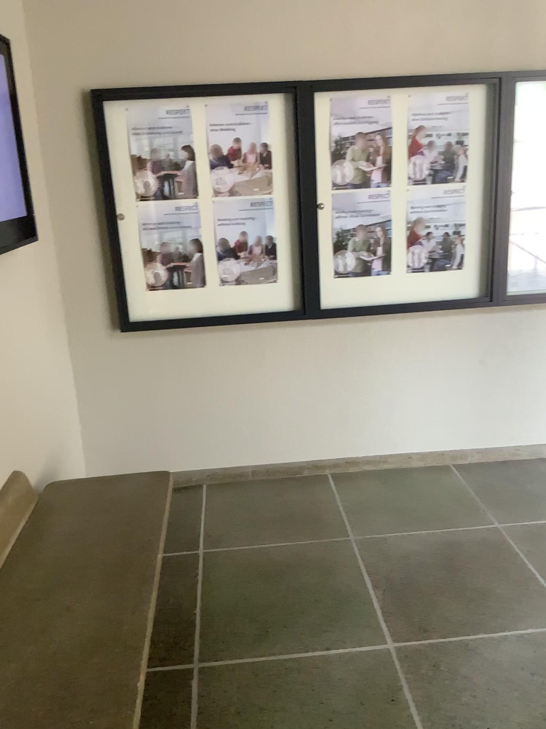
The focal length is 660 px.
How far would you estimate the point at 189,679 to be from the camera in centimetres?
220

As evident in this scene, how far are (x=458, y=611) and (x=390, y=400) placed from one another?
1323mm

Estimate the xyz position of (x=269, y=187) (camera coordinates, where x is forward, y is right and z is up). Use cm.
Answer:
(318, -2, 86)

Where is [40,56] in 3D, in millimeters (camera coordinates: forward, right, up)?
(2943, -1043, 1380)

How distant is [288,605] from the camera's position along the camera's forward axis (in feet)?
8.34

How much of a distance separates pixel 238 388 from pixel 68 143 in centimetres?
145

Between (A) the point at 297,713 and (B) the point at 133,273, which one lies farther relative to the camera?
(B) the point at 133,273

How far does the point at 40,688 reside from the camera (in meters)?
1.59

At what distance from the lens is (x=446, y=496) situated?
3294mm

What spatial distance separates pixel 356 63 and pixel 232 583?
2388mm

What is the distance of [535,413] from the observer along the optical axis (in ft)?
11.9

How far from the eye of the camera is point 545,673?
84.8 inches

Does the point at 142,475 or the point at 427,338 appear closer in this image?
the point at 142,475

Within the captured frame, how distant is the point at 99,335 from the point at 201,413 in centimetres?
66

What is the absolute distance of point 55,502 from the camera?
247cm

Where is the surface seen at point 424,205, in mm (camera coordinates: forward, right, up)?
(3268, 756, 793)

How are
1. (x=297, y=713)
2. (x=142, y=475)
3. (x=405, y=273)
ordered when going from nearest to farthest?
1. (x=297, y=713)
2. (x=142, y=475)
3. (x=405, y=273)

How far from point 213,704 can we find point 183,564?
2.54ft

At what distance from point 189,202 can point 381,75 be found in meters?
1.09

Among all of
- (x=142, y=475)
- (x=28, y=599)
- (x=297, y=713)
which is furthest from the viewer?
(x=142, y=475)

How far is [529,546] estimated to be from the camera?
283cm

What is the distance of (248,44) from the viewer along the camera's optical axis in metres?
2.99
